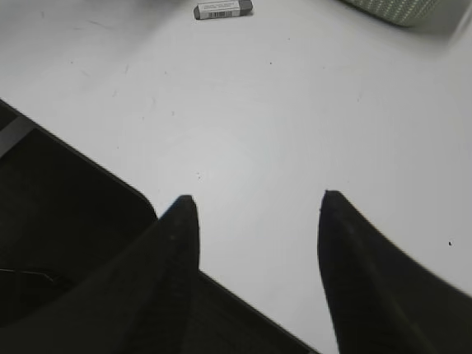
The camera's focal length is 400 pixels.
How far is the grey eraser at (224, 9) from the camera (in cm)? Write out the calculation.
True size ~ 6.4 cm
Opposite edges: (193, 12), (252, 7)
Size in the image = sqrt((252 - 193)**2 + (12 - 7)**2) = 59 px
Depth = focal length * true size / size in the image = 400 * 6.4 / 59 = 43.4 cm
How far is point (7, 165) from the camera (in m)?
1.07
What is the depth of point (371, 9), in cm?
46.3
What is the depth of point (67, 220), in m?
1.03
